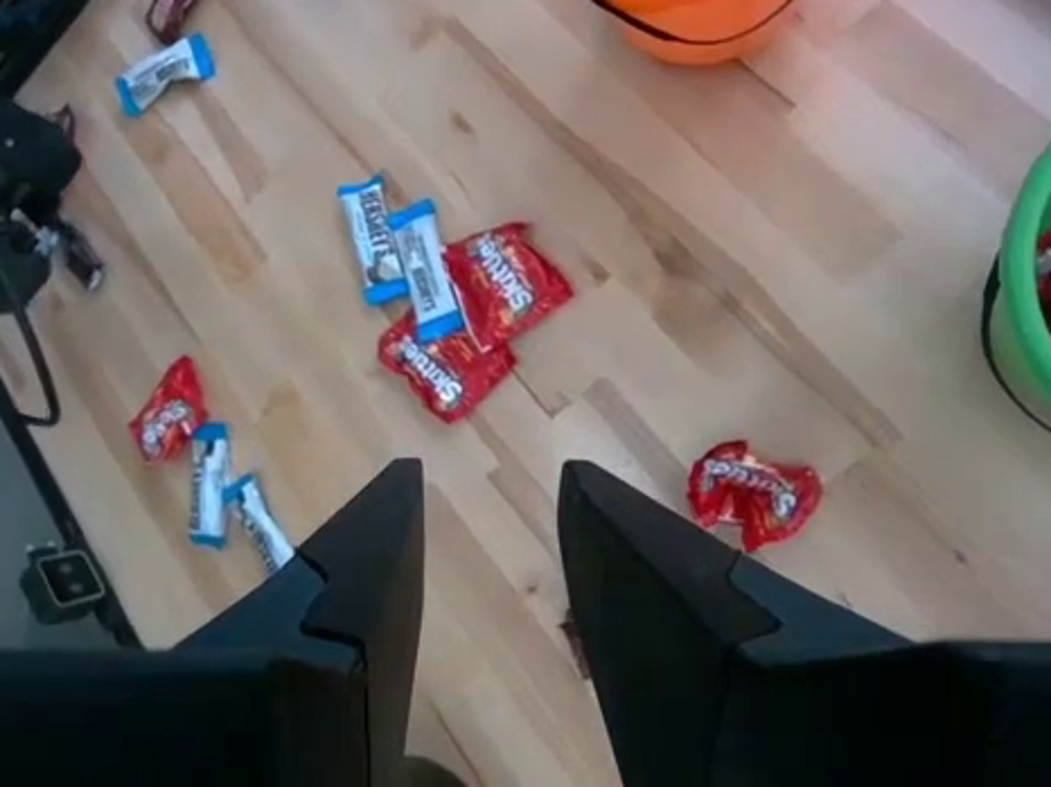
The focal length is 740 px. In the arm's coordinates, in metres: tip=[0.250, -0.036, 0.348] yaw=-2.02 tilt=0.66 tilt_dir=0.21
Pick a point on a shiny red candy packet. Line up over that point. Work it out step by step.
Shiny red candy packet: at (756, 494)
Spot straight below the gripper: (715, 486)
Error right in the picture ≈ 0.021 m
Error up in the picture ≈ -0.005 m
Picture right, in the arm's axes = (cos(yaw), sin(yaw)) = (cos(-2.02), sin(-2.02)) = (-0.434, -0.901)
Picture up, in the arm's axes = (-sin(yaw), cos(yaw)) = (0.901, -0.434)
Move = error right * picture right + error up * picture up = 0.021 * (-0.434, -0.901) + (-0.005) * (0.901, -0.434) = (-0.014, -0.017) m
Goal = tip + move = (0.250, -0.036) + (-0.014, -0.017) = (0.236, -0.053) m
Length of the move = sqrt((-0.014)^2 + (-0.017)^2) = 0.022 m
Lined up before the move (within 0.02 m)? 0.022 >= 0.02, so no
